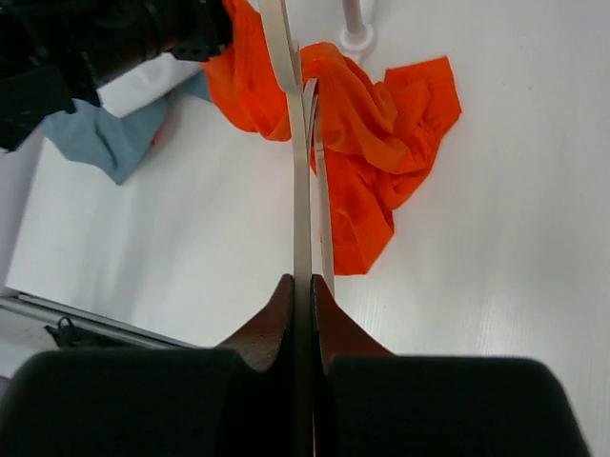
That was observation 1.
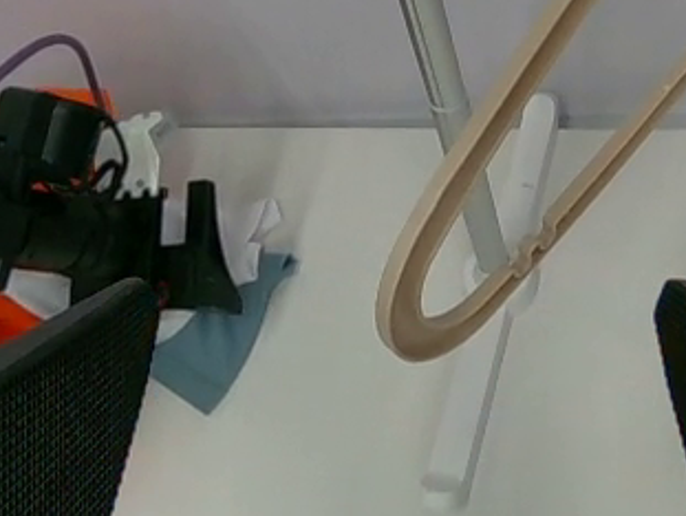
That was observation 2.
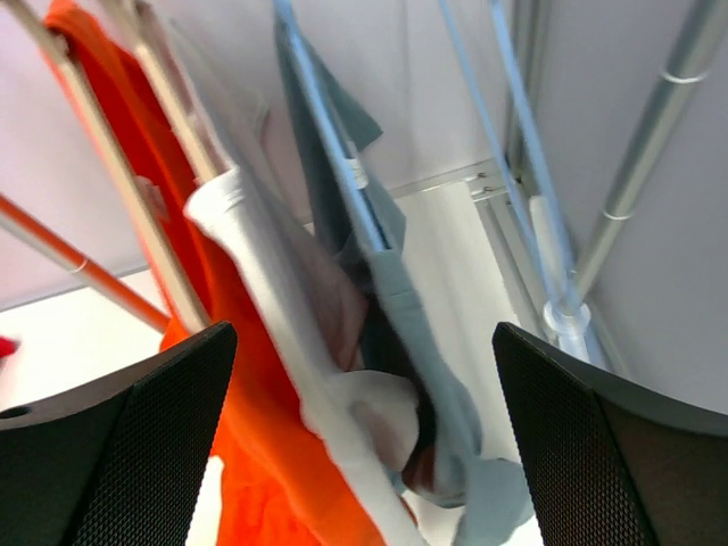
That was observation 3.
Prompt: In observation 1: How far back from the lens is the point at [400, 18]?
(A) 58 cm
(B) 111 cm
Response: (A) 58 cm

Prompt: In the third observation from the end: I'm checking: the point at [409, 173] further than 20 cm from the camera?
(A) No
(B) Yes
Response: (B) Yes

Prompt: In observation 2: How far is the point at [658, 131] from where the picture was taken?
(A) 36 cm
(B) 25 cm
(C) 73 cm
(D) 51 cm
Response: (C) 73 cm

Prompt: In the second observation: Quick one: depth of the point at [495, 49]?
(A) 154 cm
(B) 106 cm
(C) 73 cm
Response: (C) 73 cm

